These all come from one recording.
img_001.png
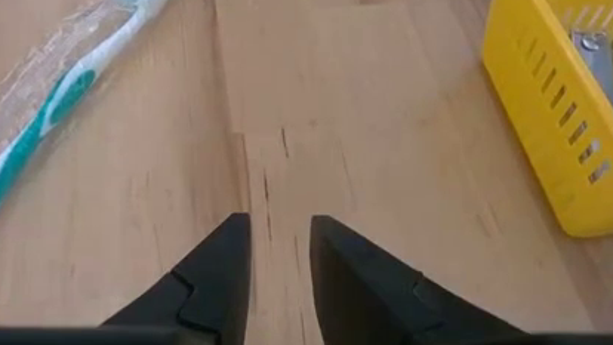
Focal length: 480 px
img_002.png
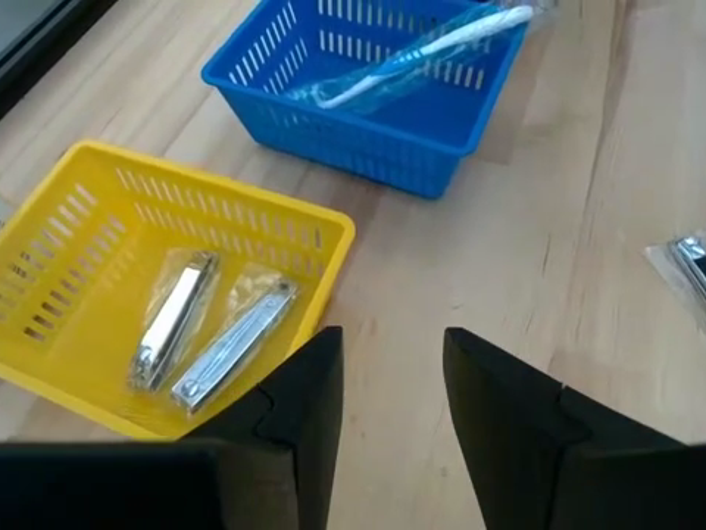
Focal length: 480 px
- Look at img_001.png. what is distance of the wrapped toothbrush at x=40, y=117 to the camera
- Around 7.1 inches.
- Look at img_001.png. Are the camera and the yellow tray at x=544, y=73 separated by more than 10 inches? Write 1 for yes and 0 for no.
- 0
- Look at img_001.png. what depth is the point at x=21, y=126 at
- Around 7.2 inches.
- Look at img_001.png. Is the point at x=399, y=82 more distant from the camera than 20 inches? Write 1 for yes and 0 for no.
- 0
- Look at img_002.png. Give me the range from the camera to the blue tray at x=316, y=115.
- Around 9.5 inches.
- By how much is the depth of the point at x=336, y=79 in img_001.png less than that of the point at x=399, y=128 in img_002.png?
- 3.5 inches.
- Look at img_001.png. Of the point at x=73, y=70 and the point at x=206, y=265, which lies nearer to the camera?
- The point at x=206, y=265.
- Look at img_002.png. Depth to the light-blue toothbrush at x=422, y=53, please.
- Around 10.8 inches.
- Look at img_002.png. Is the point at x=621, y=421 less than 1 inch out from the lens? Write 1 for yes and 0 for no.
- 0
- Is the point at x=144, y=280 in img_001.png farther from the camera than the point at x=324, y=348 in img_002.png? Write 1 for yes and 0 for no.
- 1
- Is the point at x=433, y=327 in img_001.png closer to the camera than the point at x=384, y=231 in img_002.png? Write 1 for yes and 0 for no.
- 1
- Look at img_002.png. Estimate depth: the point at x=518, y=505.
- Around 2.7 inches.
